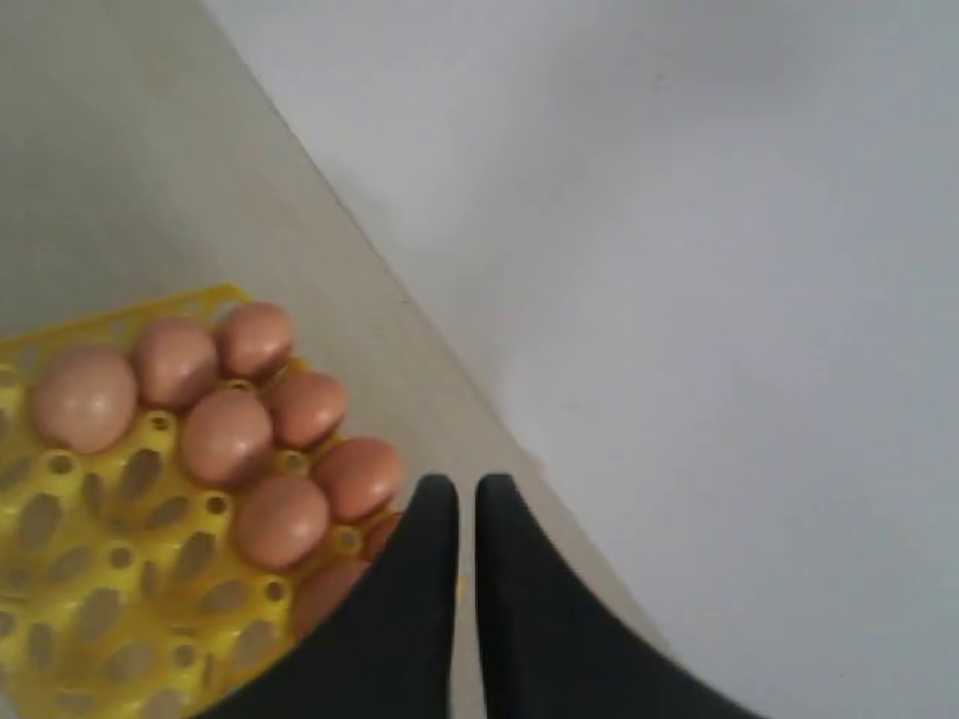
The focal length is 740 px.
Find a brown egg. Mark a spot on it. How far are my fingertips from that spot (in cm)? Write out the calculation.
Where the fingertips would meet: at (473, 525), depth ≈ 12.0 cm
Brown egg: at (84, 396), depth ≈ 33.4 cm
Ahead = object depth − fingertip depth = 33.4 − 12.0 = 21.4 cm
Right of the fingertips ≈ -17.5 cm
Down from the fingertips ≈ -0.2 cm
Total distance = √(ahead² + right² + down²) = √(21.4² + (-17.5)² + (-0.2)²) = 27.6 cm
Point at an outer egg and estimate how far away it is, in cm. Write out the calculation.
Location: (285, 516)
Opposite edges: (248, 495), (314, 547)
Apparent span = √((314 − 248)² + (547 − 495)²) = 84 px
True span ≈ 4.0 cm
Distance = focal length × true span / apparent span = 740 × 4.0 / 84 = 35.2 cm
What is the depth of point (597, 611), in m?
0.079
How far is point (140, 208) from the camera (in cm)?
50.9
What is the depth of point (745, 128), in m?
0.421
